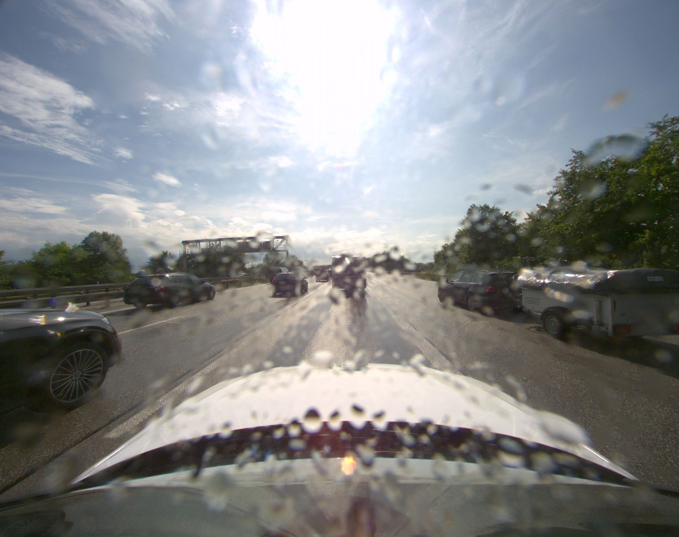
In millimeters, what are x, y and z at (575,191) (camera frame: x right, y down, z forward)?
(15258, -4880, 16732)

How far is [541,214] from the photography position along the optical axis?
23442mm

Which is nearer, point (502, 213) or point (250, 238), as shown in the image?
point (502, 213)

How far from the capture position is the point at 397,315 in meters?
8.10

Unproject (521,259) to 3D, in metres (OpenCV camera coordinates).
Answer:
(15.39, -0.64, 22.02)

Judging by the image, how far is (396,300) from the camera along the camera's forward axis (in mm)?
12043

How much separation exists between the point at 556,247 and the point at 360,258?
12.7 m

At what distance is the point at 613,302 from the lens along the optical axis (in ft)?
14.1

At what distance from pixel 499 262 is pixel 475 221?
22.1 ft

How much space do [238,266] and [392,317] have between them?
79.0 meters

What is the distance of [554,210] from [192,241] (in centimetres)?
5457

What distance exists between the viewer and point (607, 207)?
1415 centimetres

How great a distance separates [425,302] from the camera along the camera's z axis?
36.2 feet

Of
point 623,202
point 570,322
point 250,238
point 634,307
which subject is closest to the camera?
point 634,307

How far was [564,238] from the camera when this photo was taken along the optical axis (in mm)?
17784

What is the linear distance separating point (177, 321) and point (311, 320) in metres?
4.18

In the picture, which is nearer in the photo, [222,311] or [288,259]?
[222,311]

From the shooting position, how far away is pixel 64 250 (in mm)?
41412

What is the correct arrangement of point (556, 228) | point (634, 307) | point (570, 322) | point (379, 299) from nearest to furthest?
point (634, 307) → point (570, 322) → point (379, 299) → point (556, 228)

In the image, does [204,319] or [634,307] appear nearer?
[634,307]

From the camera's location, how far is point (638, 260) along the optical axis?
1267cm

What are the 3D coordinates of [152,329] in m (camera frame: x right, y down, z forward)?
(-5.17, 1.66, 6.86)

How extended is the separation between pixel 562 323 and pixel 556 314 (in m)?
0.21
